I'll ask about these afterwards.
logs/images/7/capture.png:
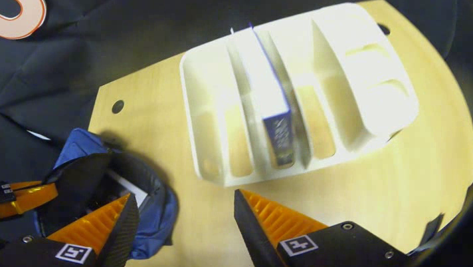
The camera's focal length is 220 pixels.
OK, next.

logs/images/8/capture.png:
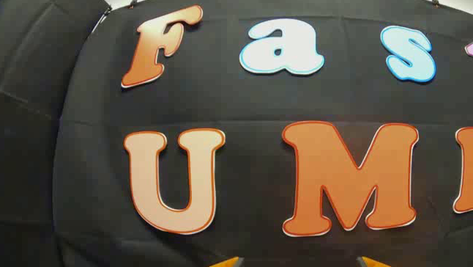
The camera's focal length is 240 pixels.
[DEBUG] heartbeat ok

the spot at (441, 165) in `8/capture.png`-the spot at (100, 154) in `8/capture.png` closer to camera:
the spot at (441, 165) in `8/capture.png`
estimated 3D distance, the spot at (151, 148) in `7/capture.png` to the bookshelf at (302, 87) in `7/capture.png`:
396 millimeters
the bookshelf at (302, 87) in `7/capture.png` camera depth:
444 millimeters
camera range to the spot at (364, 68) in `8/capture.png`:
548 millimeters
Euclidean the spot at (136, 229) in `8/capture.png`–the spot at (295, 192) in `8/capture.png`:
501 millimeters
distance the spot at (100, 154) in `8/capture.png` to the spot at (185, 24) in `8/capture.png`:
539 millimeters
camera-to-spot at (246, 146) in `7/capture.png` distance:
451 millimeters
